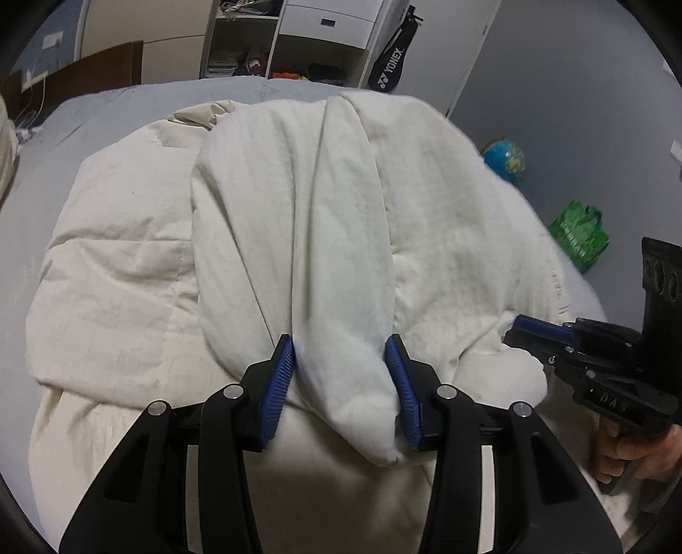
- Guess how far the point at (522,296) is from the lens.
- 15.1 cm
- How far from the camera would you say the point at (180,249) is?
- 12.2 cm
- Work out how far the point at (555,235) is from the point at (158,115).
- 159.9 cm
